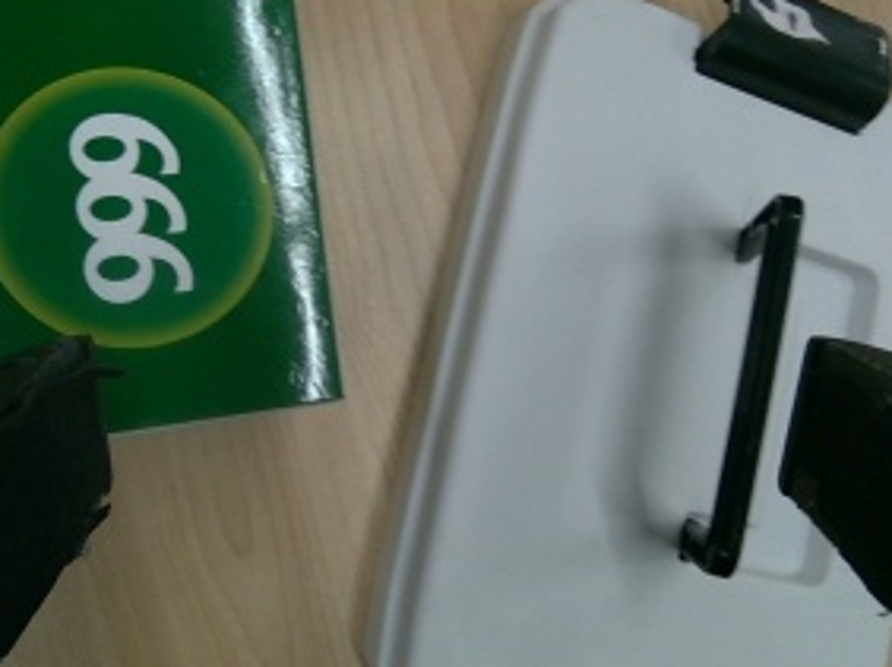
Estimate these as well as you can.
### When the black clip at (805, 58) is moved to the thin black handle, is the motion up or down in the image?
down

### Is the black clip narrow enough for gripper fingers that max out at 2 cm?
no

